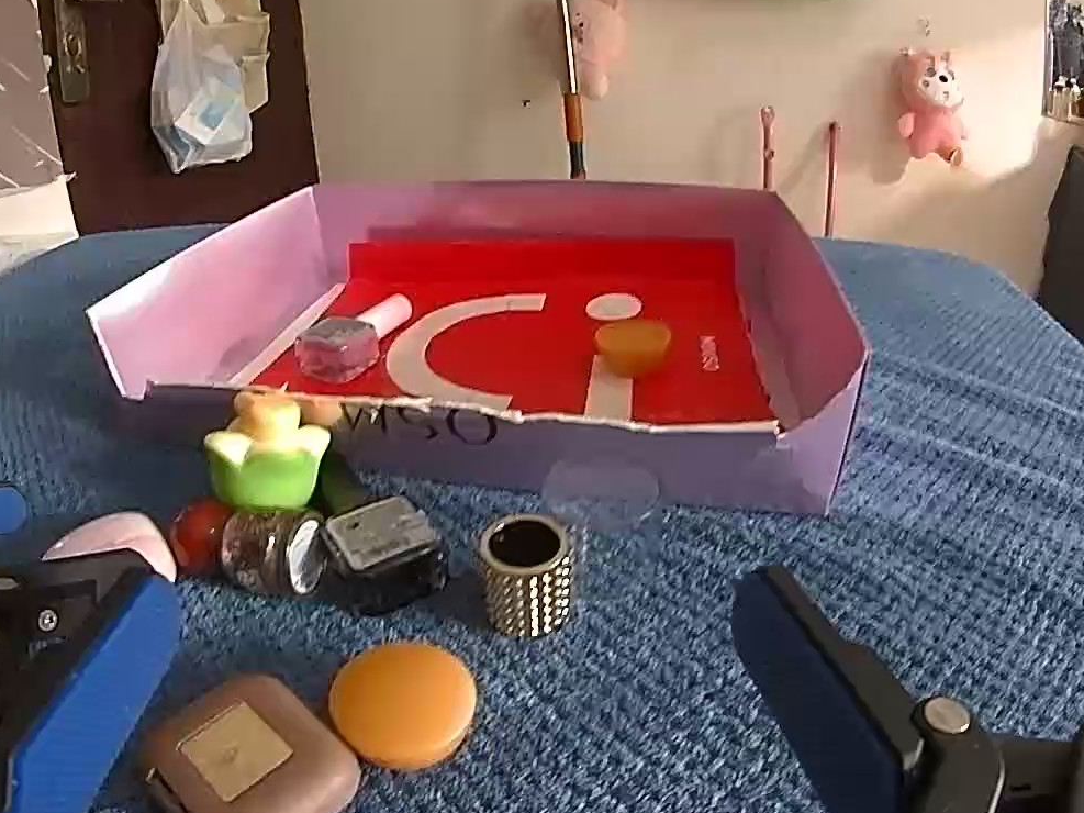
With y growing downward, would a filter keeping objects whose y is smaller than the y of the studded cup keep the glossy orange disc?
No

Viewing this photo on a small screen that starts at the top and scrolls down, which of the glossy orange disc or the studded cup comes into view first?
The studded cup

